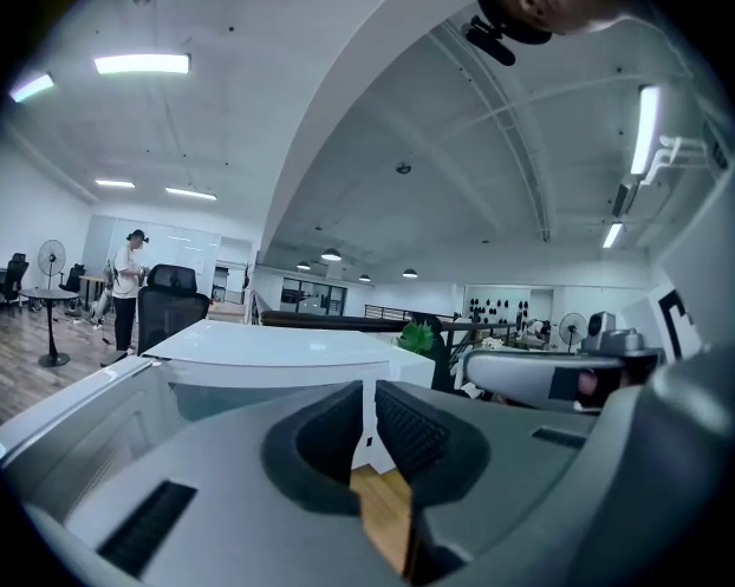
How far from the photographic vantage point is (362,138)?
170.3cm

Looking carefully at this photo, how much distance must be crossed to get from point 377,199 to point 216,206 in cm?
348.2

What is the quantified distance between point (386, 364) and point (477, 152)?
2754 mm

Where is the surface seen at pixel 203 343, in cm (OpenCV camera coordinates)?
(-23.2, 7.1, 19.5)

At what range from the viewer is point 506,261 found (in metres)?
4.002

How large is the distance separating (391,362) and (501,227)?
4494 millimetres

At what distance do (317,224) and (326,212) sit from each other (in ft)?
1.954

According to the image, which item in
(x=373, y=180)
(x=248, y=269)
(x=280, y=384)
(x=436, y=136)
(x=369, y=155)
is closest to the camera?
(x=280, y=384)

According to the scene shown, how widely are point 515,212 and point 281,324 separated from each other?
417.5 cm

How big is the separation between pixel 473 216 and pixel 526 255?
206.8 centimetres

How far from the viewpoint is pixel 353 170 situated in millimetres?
2210

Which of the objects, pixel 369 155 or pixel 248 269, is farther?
pixel 248 269

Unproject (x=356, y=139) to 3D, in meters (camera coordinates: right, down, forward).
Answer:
(-0.129, -1.815, 1.716)

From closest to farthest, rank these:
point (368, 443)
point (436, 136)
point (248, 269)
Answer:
1. point (368, 443)
2. point (436, 136)
3. point (248, 269)

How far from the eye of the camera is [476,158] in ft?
5.908

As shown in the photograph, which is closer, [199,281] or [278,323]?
[278,323]

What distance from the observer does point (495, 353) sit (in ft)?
0.437

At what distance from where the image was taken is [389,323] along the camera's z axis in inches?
39.82

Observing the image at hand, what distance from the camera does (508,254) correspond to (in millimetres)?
3873

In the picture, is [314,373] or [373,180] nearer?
[314,373]

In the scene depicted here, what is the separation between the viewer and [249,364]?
6.93 inches

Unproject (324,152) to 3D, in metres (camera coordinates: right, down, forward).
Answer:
(-0.548, -1.802, 1.898)

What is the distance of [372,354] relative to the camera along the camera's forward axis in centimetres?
30.6
